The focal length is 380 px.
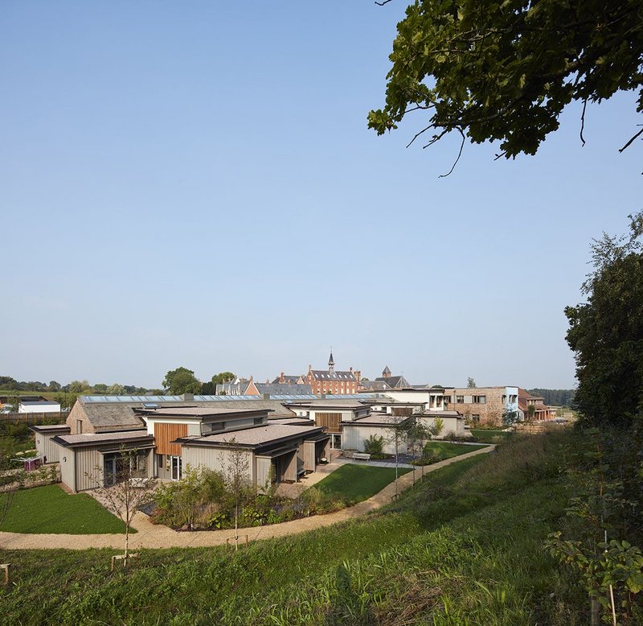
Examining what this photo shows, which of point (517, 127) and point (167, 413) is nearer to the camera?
point (517, 127)

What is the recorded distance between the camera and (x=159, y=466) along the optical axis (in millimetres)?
25312

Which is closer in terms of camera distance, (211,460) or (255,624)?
(255,624)

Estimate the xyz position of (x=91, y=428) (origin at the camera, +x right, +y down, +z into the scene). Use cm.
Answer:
(-1688, 845, 2802)

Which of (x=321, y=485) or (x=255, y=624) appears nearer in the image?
(x=255, y=624)

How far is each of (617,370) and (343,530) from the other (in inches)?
529

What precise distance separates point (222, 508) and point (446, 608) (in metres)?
14.0

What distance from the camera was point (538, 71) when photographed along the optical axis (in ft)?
11.8

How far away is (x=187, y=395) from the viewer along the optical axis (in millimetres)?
38844

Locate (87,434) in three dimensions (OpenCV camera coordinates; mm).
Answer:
(-16176, 8352, 26391)

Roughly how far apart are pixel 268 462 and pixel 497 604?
16.4 m

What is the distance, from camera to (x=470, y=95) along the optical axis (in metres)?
3.86

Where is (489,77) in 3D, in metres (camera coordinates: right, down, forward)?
(1.57, -2.21, 3.59)

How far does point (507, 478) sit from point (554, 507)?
300 inches

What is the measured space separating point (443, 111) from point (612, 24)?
1.47m

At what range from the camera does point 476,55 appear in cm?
357

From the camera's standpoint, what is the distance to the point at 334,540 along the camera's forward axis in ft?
36.5

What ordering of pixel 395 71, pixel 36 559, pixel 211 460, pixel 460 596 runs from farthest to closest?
pixel 211 460
pixel 36 559
pixel 460 596
pixel 395 71

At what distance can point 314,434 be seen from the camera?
26719 mm

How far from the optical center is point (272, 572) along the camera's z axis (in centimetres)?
926

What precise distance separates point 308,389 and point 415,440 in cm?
4784

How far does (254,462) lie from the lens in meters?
19.7

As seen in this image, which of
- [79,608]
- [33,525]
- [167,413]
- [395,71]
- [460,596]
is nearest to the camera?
[395,71]
